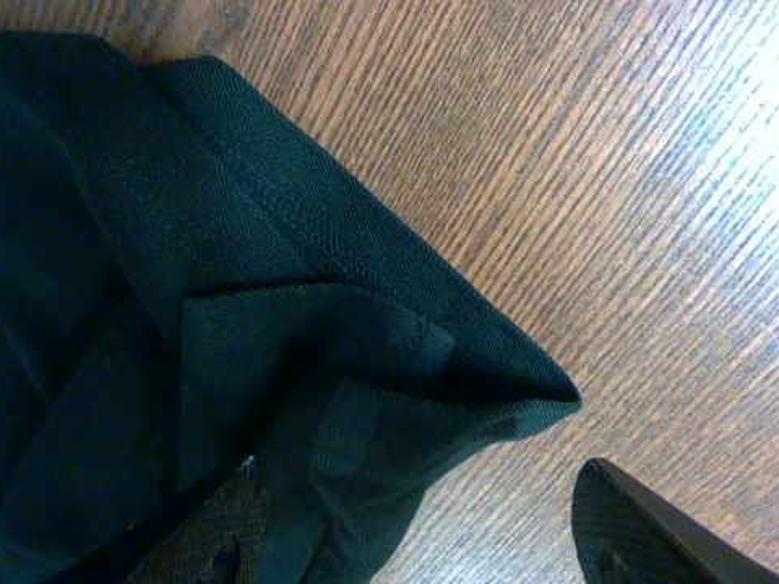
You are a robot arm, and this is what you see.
Measure the gap from the fingertips to the dark fabric at x=182, y=310. In millimeters, please. A rough figure will do. Spell it out.
=> eighty-one millimetres
